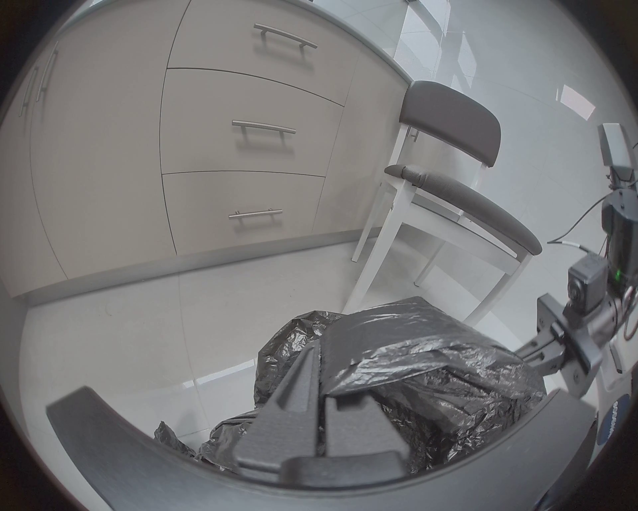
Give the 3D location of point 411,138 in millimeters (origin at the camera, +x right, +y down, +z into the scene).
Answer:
(418, -529, 624)

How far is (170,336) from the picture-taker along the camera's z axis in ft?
1.055

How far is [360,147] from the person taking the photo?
0.523 meters

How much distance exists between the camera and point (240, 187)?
1.313 ft

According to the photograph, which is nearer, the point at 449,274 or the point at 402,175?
the point at 402,175

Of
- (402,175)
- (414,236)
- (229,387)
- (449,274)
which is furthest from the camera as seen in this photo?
(414,236)

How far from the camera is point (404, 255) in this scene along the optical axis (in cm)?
96.4

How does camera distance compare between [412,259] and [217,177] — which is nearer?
[217,177]

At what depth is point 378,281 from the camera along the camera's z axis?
0.712m

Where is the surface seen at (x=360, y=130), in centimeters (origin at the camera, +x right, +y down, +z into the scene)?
(13.6, -41.2, 47.8)

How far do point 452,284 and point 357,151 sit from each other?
92.0 centimetres

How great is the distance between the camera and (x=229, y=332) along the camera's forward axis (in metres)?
0.387

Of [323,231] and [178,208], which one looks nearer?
[178,208]

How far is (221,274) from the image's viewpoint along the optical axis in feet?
1.738

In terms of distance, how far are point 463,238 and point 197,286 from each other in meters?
0.692

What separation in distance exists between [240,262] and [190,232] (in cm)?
23.6

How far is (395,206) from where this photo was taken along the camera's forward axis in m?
0.281

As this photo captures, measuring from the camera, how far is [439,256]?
662 mm

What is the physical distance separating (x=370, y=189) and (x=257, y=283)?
1.907ft

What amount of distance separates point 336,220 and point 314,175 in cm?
22.6

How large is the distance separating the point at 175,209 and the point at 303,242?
493mm

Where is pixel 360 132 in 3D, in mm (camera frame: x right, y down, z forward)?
(136, -408, 483)

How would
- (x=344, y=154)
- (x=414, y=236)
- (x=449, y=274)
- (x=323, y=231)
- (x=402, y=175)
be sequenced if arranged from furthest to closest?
(x=414, y=236) > (x=449, y=274) > (x=323, y=231) > (x=344, y=154) > (x=402, y=175)
